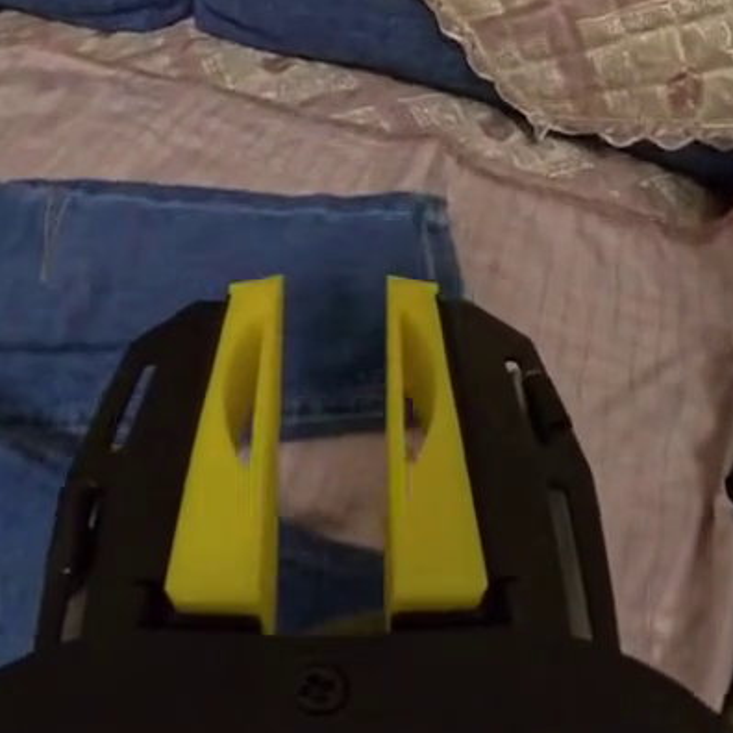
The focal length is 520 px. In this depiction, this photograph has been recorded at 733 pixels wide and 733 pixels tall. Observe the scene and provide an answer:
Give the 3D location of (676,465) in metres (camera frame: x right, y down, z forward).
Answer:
(0.195, 0.067, 0.295)

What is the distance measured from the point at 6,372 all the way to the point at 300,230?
0.215 m

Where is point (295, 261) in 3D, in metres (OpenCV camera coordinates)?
(-0.046, -0.067, 0.329)

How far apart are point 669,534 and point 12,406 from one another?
0.401m

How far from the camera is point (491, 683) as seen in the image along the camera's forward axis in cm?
5.1

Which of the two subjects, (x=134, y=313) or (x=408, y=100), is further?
(x=408, y=100)

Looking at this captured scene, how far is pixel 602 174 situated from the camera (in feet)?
1.336

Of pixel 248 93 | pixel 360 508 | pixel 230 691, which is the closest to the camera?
pixel 230 691

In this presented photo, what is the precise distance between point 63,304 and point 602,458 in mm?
357

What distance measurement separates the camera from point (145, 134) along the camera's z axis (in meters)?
0.383

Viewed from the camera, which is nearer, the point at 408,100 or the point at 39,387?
the point at 39,387

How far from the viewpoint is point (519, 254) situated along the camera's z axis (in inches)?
14.07

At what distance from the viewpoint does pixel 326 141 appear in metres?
0.388

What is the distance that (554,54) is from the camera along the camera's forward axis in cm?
32.5

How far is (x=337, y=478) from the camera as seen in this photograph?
0.282 m

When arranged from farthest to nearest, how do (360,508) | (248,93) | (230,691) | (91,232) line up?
(248,93)
(91,232)
(360,508)
(230,691)

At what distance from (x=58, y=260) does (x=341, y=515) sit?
256mm

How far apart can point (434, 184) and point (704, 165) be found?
23.9 cm

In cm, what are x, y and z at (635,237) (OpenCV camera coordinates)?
(21.6, -9.7, 37.2)

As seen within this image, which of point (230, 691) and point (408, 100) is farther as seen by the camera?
point (408, 100)

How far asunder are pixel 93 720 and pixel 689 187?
1.724ft

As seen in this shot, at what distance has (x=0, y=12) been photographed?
48.5cm

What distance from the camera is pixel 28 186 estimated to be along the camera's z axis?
33.9 cm
